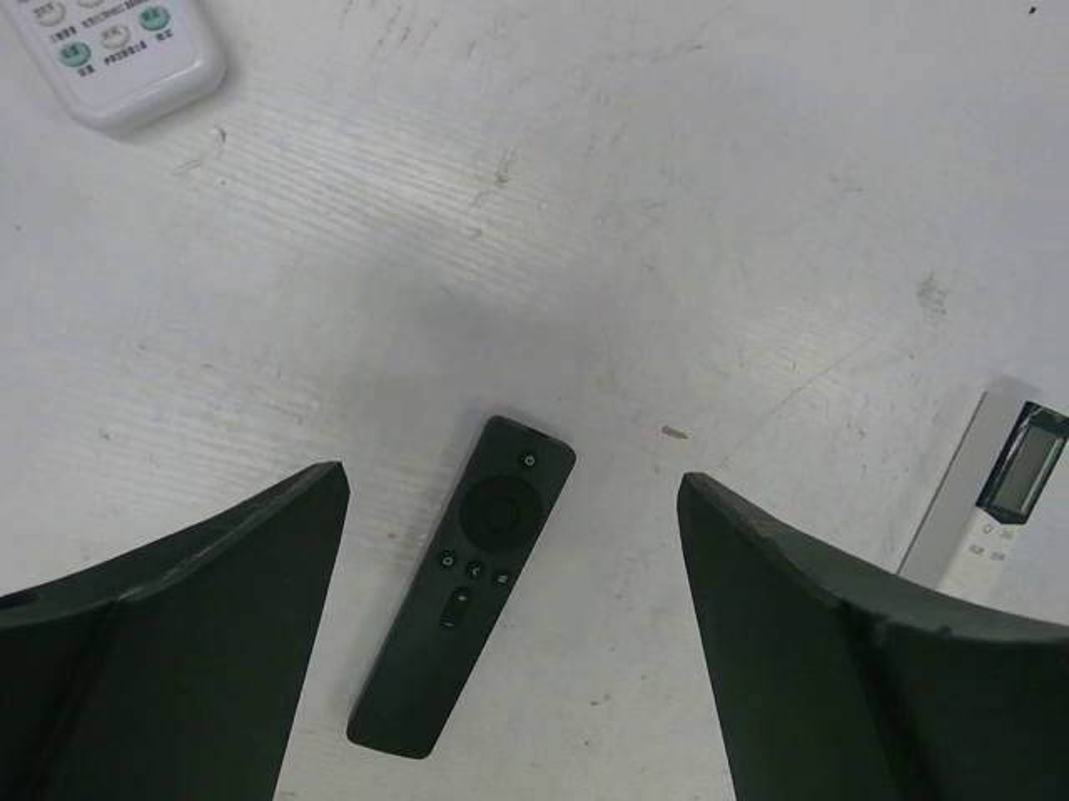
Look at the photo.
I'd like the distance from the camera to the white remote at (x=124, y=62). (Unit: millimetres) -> The white remote at (x=124, y=62) sits about 193 millimetres away.
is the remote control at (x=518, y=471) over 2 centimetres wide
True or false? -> true
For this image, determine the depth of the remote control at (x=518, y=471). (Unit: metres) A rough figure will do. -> I'd say 0.26 metres.
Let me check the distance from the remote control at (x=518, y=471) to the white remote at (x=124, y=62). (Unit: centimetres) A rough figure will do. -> I'd say 18 centimetres.
